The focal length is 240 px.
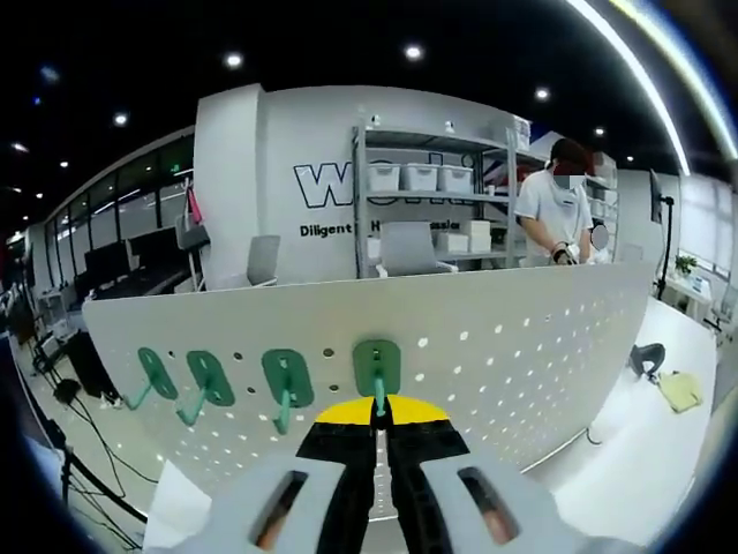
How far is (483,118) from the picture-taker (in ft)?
7.69

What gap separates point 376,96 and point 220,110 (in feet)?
5.45

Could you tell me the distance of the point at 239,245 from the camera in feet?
6.83

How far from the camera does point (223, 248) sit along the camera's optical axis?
204.8 cm

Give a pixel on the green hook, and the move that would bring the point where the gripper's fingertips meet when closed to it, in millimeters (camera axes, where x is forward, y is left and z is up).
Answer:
(378, 376), offset (2, -4, -1)

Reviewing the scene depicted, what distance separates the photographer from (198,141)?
1651 millimetres

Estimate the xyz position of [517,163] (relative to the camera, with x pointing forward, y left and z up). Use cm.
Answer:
(233.1, -171.3, 144.2)

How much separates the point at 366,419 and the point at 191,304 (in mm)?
103

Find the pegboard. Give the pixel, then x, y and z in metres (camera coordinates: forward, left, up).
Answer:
[484,346], at (0.142, -0.070, -0.041)

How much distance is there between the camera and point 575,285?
14.5 cm

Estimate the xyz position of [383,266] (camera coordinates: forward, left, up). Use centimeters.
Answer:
(206.3, -6.6, 14.1)

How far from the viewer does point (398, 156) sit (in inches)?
92.16

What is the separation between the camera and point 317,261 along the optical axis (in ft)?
8.35

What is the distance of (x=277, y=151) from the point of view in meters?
2.10

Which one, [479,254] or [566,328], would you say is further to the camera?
[479,254]

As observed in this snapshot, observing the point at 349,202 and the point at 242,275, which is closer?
the point at 242,275

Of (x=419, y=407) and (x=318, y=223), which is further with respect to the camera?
(x=318, y=223)

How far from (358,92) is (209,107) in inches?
63.23

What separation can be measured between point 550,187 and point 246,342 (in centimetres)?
154.5
